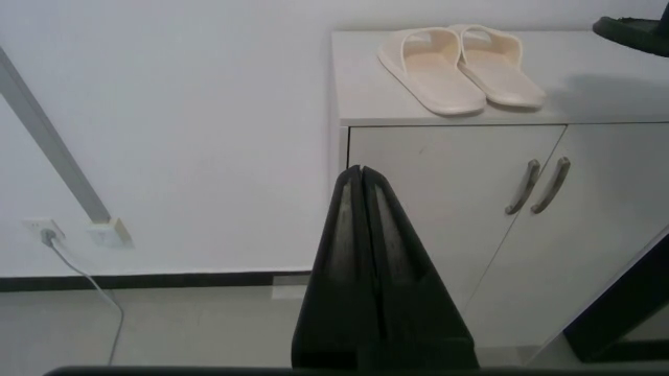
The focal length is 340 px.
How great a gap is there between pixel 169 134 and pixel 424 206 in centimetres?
46.8

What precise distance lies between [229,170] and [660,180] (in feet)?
2.143

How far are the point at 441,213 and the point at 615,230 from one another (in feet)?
0.855

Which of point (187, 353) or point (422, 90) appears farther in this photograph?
point (187, 353)

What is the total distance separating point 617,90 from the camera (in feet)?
1.266

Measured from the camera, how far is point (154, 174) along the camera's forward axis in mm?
673

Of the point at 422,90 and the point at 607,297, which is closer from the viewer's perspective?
the point at 422,90

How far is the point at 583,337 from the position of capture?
80.3cm

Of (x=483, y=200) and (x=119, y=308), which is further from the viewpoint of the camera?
(x=119, y=308)

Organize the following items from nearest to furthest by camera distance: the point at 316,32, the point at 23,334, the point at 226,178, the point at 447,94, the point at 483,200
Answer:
the point at 447,94 → the point at 483,200 → the point at 316,32 → the point at 226,178 → the point at 23,334

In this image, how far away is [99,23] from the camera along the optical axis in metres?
0.488

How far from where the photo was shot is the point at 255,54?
1.737 ft

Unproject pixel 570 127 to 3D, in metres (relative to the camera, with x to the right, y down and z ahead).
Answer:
(0.243, -0.067, 0.344)

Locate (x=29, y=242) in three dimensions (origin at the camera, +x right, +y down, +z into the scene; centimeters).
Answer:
(-70.4, 11.6, 79.3)

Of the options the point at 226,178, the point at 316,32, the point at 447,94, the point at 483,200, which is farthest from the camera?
the point at 226,178

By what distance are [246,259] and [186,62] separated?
19.97 inches

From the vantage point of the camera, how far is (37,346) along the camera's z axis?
2.690 ft

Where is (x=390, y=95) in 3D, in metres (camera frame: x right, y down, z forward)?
(0.060, -0.100, 0.352)

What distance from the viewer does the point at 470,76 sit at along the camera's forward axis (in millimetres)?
365

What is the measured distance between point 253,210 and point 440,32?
52.7 cm

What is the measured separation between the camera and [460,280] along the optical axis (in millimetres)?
531

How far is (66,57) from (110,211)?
0.337 m

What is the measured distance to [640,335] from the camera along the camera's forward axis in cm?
72.1
